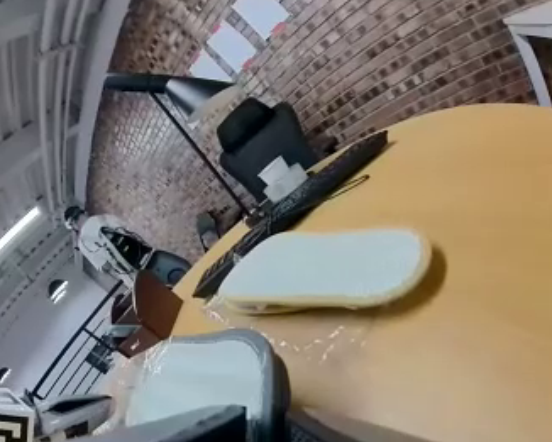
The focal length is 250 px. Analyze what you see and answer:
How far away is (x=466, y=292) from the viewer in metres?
0.127

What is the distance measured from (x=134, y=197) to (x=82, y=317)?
8.435 feet

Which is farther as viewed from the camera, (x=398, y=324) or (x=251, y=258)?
(x=251, y=258)

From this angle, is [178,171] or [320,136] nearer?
[320,136]

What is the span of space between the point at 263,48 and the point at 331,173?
1.419 meters

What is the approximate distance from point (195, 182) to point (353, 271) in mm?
2436

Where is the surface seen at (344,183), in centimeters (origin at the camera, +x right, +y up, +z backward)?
(11.4, 6.4, -43.1)

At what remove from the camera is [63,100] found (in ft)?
6.635

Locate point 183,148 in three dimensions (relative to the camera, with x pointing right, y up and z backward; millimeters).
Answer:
(-806, 666, -2232)

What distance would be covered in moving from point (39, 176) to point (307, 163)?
3.765 m

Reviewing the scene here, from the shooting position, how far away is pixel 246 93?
5.570 feet

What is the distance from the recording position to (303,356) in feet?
0.561

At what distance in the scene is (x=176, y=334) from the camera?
406 mm

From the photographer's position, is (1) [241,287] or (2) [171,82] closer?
(1) [241,287]

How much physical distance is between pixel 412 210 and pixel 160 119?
2383 mm

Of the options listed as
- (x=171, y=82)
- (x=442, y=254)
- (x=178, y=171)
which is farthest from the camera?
(x=178, y=171)

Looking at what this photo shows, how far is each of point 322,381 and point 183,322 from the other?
36.6 centimetres

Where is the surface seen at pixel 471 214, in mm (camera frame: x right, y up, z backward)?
(150, 12, -175)

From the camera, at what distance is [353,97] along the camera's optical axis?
1.436 metres

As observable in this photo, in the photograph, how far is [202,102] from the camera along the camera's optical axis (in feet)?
1.753

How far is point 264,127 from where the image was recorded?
4.731ft

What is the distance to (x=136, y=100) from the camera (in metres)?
2.097

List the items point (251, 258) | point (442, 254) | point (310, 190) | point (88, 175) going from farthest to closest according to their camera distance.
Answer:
point (88, 175) → point (310, 190) → point (251, 258) → point (442, 254)
